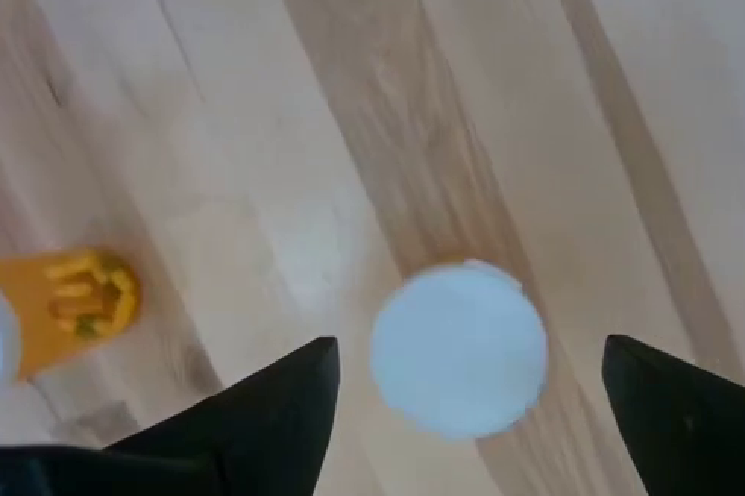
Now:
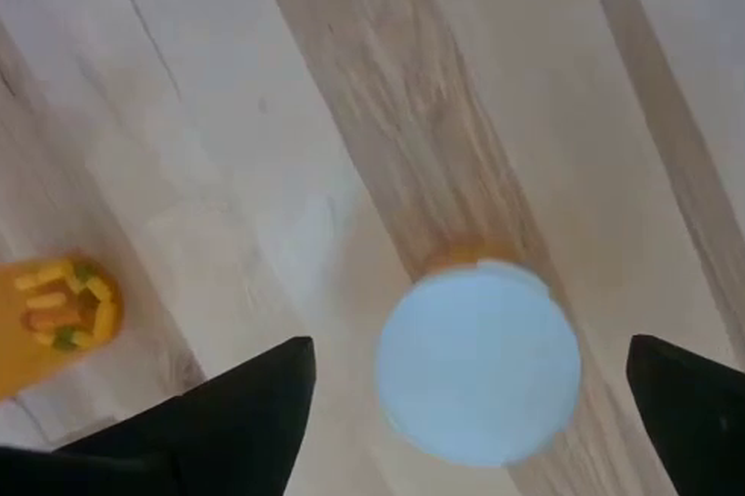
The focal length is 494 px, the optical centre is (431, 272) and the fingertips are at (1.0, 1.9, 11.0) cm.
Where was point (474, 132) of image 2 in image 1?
[466, 154]
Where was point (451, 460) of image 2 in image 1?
[432, 430]
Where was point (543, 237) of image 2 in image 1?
[525, 249]
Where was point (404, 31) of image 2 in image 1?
[409, 63]
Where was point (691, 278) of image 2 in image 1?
[652, 284]
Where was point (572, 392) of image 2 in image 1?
[537, 379]
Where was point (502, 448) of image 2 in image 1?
[478, 421]
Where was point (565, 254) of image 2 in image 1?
[544, 263]
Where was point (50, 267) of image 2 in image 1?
[79, 259]
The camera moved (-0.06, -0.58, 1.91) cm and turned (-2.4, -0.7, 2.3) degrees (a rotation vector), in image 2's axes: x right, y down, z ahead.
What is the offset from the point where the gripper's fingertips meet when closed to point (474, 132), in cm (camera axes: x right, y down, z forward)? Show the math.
Same point in image 1: (466, 154)
Lens distortion: small
With the camera's turn undone = (466, 154) rotated by (2.4, 0.7, -2.3) degrees = (467, 130)
Disparity in x = 467 - 474 = -7 px, too small to triangulate
Estimated depth ~ 15.8 cm
Right of the camera = (x - centre x) * depth / focal length = (474 - 431) * 15.8 / 494 = 1.4 cm
Down from the camera = (y - centre y) * depth / focal length = (132 - 272) * 15.8 / 494 = -4.5 cm
Offset = (right, down, depth) - fingertips = (1.4, -4.5, 15.8) - (1.0, 1.9, 11.0) = (0.4, -6.4, 4.8) cm
Between the fingers? no
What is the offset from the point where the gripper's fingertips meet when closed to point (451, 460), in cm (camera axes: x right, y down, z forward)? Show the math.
Same point in image 1: (432, 430)
Lens distortion: small
With the camera's turn undone = (432, 430) rotated by (2.4, 0.7, -2.3) degrees = (444, 407)
Disparity in y = 407 - 460 = -53 px
Pixels from centre = 407 - 272 = 135 px
Depth = (focal length * move down - pixels from centre * move ahead) / disparity = (494 * (-0.58) - 135 * 1.91) / (-53) = (-286.52 - 257.85) / (-53) = -544.37 / (-53) = 10.3 cm
Right of the camera = (x - centre x) * depth / focal length = (451 - 431) * 10.3 / 494 = 0.4 cm
Down from the camera = (y - centre y) * depth / focal length = (460 - 272) * 10.3 / 494 = 3.9 cm
Offset = (right, down, depth) - fingertips = (0.4, 3.9, 10.3) - (1.0, 1.9, 11.0) = (-0.6, 2.0, -0.7) cm
Between the fingers? maybe
